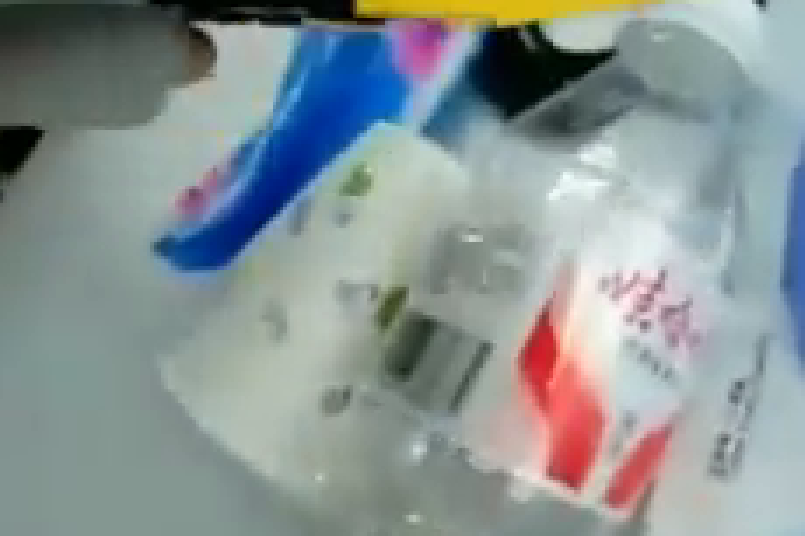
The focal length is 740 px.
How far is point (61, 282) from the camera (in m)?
0.401
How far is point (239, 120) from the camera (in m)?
0.344
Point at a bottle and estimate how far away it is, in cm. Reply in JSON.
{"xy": [558, 313], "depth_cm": 11.8}
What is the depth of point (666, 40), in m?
0.147
